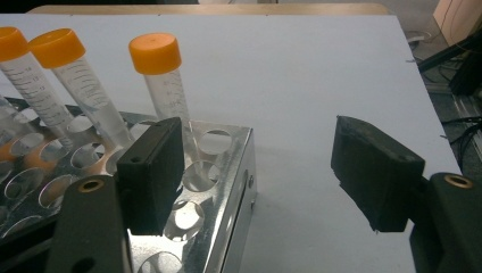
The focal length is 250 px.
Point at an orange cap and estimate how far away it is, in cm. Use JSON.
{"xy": [152, 48], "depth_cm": 10.5}
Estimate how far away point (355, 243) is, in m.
0.164
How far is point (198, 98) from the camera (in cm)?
28.4
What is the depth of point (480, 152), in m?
1.039
